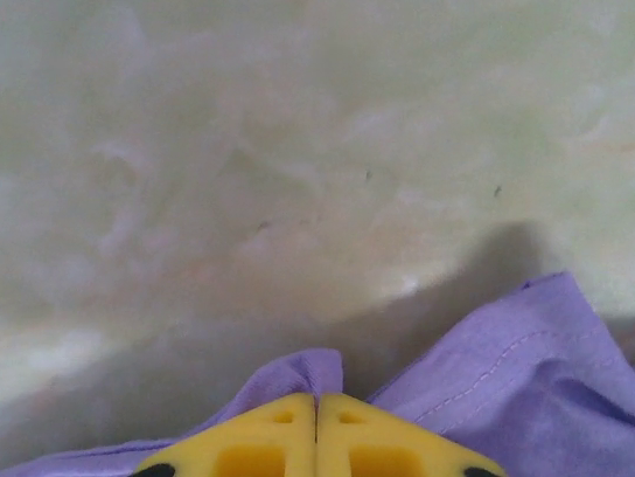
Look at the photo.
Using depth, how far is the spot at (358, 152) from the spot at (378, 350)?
The spot at (358, 152) and the spot at (378, 350) are 1.9 inches apart.
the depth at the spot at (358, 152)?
Measured from the camera, the spot at (358, 152) is 3.8 inches away.
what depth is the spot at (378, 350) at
The distance between the lens and the spot at (378, 350) is 4.3 inches.
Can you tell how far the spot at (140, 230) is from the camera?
The spot at (140, 230) is at a depth of 3.9 inches.
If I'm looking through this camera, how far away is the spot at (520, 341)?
Along the camera's viewing axis, the spot at (520, 341) is 4.0 inches out.
